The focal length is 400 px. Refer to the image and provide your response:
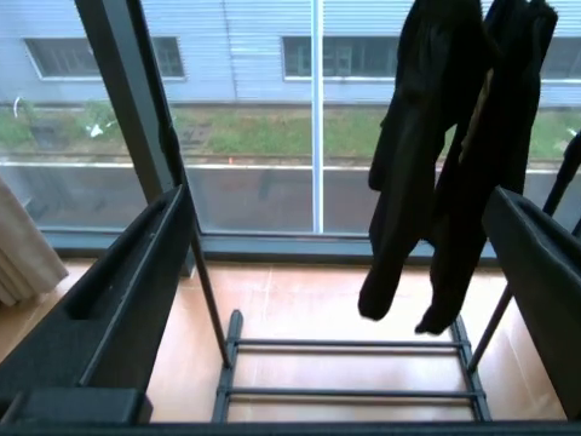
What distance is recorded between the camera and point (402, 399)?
45.59 inches

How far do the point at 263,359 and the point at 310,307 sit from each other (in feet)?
0.831

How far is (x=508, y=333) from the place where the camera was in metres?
1.306

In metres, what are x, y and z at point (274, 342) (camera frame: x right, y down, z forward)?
(-0.054, 0.413, 1.314)

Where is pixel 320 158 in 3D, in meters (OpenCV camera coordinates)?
(0.097, -0.196, 1.272)

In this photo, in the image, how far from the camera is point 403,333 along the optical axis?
1322 millimetres

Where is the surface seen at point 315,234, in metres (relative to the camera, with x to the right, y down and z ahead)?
(0.100, 0.064, 1.579)

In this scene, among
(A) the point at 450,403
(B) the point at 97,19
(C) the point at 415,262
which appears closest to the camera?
(B) the point at 97,19

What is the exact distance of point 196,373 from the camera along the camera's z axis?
1292 mm

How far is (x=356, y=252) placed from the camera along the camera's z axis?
154.4cm

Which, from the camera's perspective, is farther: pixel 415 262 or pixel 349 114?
pixel 415 262

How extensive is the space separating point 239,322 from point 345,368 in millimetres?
402

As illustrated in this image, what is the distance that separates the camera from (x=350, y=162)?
1.273m

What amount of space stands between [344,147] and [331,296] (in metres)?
0.563

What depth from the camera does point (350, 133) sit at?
46.89 inches

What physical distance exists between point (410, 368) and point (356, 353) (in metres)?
0.178

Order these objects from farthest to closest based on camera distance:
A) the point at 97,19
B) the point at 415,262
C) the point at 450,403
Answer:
the point at 415,262 > the point at 450,403 > the point at 97,19

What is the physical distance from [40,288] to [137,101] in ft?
2.605

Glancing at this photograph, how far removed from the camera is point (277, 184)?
55.54 inches

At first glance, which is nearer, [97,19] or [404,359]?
[97,19]

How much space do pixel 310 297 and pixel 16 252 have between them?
0.927m

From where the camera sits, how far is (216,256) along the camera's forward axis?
161.2 cm
